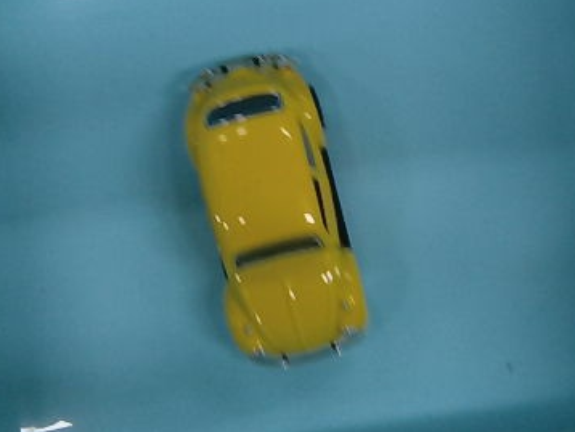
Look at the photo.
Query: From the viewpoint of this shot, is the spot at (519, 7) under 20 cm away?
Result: No
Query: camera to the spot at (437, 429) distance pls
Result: ~28.8 cm
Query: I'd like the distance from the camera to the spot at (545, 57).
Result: ~28.4 cm
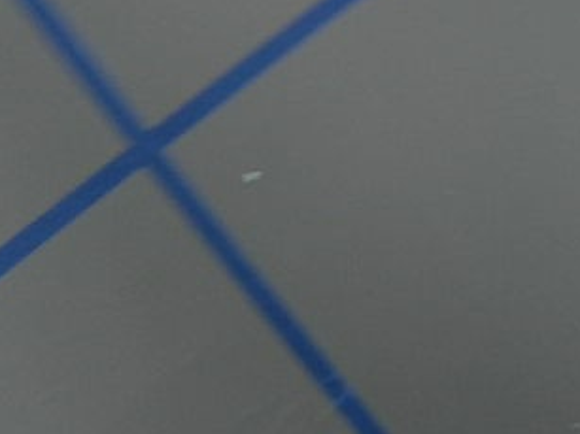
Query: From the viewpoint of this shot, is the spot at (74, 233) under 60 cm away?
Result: Yes
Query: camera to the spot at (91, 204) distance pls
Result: ~38.6 cm
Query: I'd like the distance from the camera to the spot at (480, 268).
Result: ~39.1 cm
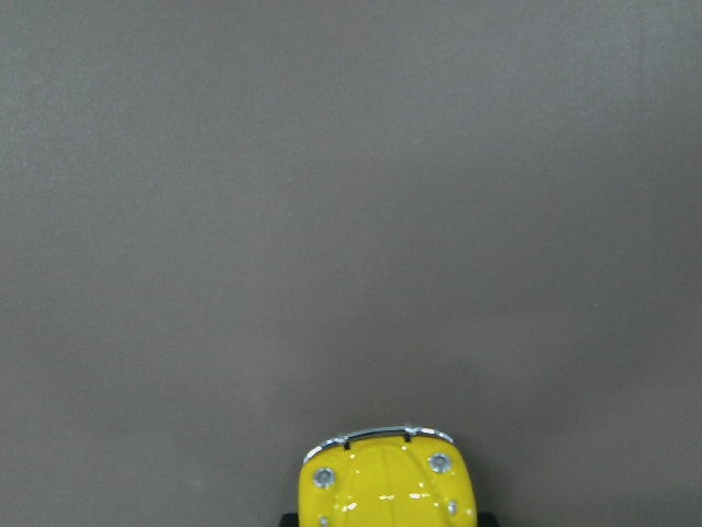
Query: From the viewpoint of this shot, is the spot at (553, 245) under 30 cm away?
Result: Yes
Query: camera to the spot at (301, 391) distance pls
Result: ~16.2 cm
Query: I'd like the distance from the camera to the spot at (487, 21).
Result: ~17.2 cm
